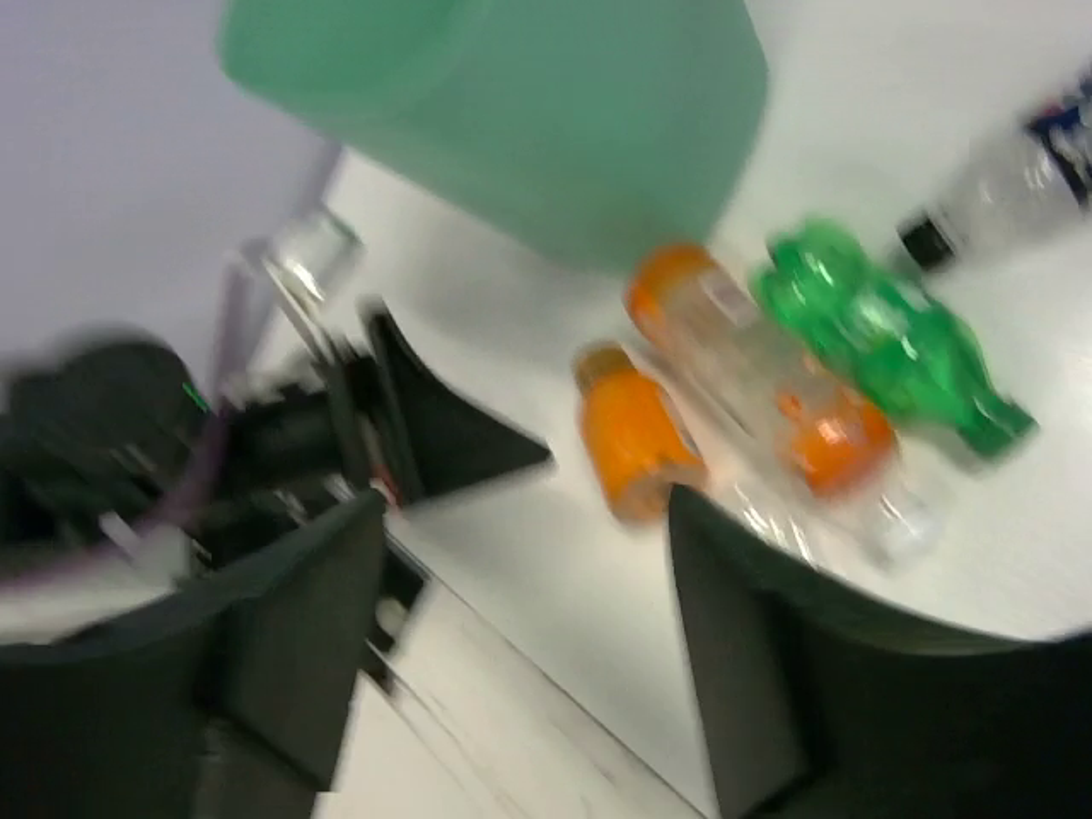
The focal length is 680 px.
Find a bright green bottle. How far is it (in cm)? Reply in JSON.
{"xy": [865, 323], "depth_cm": 33.2}
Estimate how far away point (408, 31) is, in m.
0.434
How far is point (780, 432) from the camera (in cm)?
34.2
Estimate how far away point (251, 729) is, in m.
0.082
